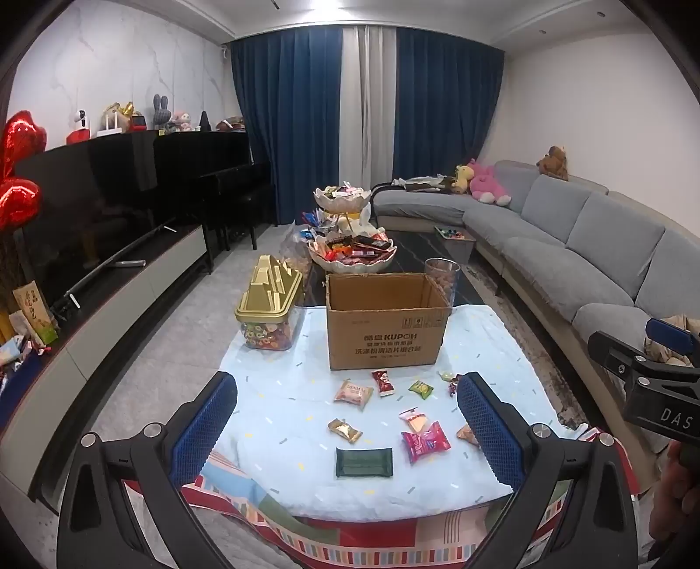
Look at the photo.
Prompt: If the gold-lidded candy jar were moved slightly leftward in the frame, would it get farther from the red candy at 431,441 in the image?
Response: yes

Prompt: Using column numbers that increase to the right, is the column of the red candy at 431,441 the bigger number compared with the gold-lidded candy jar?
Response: yes

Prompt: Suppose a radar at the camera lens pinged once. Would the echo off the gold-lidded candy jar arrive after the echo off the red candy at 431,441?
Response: yes

